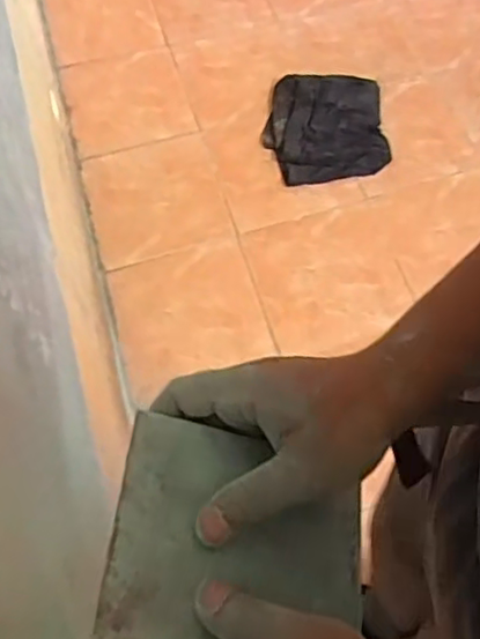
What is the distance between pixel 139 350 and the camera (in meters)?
1.420

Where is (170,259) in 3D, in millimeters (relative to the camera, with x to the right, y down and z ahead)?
(-141, -131, 1533)

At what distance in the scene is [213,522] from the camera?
365mm

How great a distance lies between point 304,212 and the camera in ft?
5.117

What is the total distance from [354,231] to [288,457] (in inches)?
47.74

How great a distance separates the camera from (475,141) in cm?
162.7

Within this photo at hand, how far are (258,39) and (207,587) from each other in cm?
167.3

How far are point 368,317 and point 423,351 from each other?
1107 millimetres

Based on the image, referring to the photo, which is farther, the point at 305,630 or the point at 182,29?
the point at 182,29

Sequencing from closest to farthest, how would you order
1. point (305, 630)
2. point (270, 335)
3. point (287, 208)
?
point (305, 630) < point (270, 335) < point (287, 208)

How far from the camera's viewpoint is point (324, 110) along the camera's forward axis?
164.0cm

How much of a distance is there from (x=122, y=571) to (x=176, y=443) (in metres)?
0.061

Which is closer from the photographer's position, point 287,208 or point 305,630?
point 305,630

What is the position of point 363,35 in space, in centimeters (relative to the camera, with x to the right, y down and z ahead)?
(32.3, -74.6, 179.3)

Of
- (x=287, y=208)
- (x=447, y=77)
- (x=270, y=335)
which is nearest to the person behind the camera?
(x=270, y=335)

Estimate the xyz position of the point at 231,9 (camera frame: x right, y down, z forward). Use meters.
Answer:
(-0.024, -0.839, 1.870)

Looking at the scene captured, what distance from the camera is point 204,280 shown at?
149.9cm

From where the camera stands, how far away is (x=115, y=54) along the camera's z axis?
1843 millimetres

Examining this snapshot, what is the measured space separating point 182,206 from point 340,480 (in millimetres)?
1273

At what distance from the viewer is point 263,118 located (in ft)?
5.439

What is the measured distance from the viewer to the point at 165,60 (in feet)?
5.676

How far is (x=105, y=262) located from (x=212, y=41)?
689mm

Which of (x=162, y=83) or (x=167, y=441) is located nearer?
(x=167, y=441)
